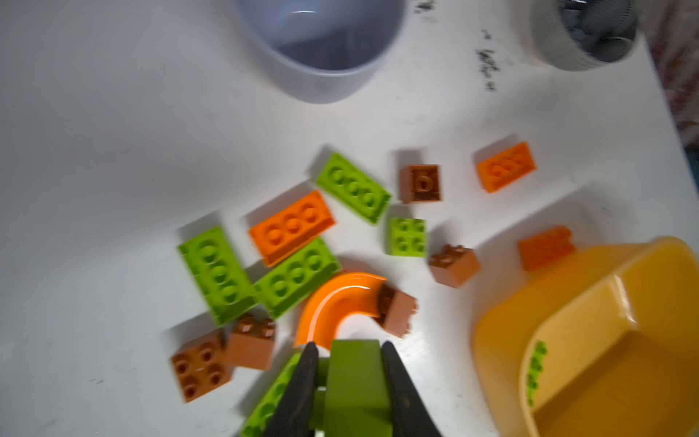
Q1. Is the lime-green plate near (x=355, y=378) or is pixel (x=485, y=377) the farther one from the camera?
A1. pixel (x=485, y=377)

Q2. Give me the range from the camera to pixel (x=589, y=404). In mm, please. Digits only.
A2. 264

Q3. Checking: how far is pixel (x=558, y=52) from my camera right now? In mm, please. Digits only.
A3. 245

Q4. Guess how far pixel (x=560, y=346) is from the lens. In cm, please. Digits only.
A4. 27.0

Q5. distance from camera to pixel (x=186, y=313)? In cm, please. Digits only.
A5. 18.7

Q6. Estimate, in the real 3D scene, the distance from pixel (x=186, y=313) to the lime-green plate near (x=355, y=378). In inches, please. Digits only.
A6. 6.7

